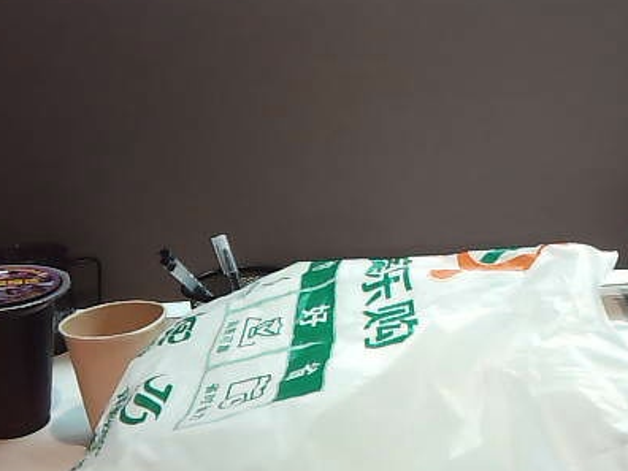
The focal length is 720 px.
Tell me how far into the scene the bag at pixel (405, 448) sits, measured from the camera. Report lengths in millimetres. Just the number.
285

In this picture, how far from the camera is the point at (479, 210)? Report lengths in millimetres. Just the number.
774

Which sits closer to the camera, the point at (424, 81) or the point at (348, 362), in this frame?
point at (348, 362)

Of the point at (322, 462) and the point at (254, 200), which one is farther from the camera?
point at (254, 200)

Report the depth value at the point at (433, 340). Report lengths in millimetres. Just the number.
299

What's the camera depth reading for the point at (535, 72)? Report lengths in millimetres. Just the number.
735

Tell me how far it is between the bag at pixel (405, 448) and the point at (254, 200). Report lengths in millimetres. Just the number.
513

